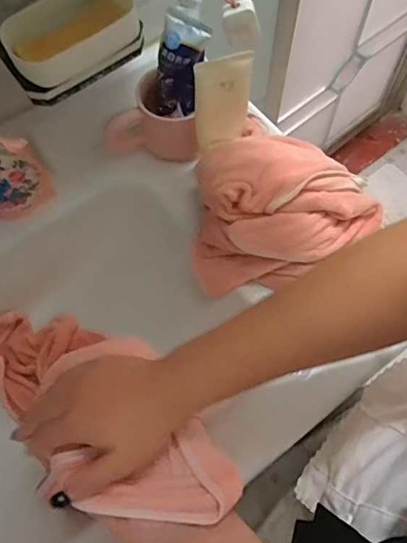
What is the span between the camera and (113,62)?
47.7 cm

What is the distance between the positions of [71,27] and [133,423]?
35.9cm

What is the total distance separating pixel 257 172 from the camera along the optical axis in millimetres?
490

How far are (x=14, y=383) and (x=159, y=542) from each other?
315 mm

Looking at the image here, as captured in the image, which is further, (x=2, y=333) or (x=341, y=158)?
(x=341, y=158)

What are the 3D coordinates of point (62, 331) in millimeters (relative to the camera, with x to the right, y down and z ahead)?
(-168, 71, 604)

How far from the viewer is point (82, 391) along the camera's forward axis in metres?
0.380

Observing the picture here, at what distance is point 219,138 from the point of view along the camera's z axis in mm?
551

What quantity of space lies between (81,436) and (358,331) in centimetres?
20.6

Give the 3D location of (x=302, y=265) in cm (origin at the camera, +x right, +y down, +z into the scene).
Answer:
(10.0, -0.6, 51.9)

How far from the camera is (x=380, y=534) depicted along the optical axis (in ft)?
1.121

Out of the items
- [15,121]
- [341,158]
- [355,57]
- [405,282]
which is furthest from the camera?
[341,158]

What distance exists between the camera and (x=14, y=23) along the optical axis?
1.458ft

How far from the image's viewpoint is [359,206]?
51.0 cm

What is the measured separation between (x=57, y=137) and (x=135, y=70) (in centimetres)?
11.9

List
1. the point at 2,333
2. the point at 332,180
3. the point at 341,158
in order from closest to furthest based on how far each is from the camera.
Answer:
the point at 332,180
the point at 2,333
the point at 341,158

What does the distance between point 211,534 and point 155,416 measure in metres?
0.092

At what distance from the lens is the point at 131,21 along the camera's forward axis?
0.453 meters

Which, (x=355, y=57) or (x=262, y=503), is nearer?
(x=262, y=503)

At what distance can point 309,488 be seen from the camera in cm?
45.2

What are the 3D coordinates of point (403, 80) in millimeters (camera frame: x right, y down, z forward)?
(544, -518, 1384)

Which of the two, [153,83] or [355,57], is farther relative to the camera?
[355,57]

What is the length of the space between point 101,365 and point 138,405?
0.044 meters
